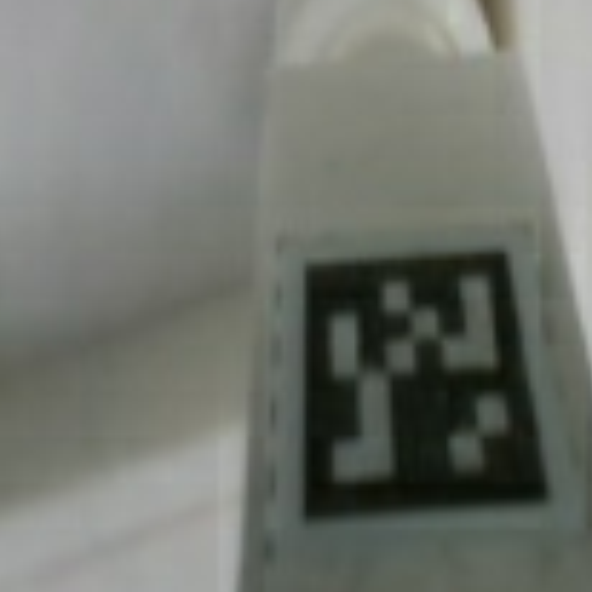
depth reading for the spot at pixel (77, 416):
151 millimeters
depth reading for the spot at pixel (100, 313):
162 millimeters
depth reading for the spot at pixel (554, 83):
121 millimeters
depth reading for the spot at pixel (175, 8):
148 millimeters
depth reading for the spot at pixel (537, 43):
120 millimeters
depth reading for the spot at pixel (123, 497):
141 millimeters
